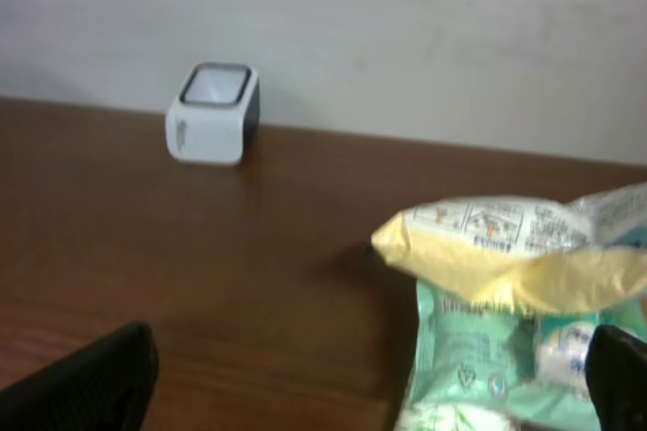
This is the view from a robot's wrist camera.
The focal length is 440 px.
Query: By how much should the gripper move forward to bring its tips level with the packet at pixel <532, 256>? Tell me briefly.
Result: About 13.9 cm, forward only.
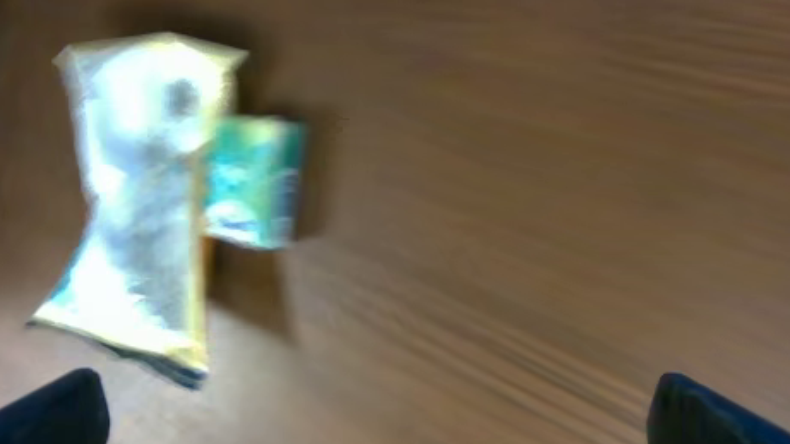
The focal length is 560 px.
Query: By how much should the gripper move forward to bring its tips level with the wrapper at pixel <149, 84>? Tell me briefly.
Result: About 27.8 cm, forward only.
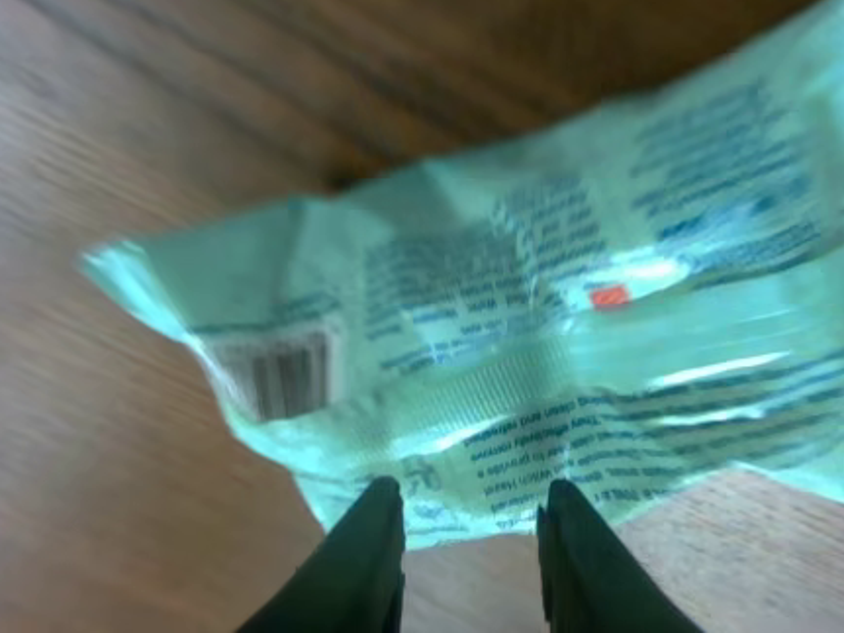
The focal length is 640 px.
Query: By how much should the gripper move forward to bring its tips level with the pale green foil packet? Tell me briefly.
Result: About 2.7 cm, forward only.
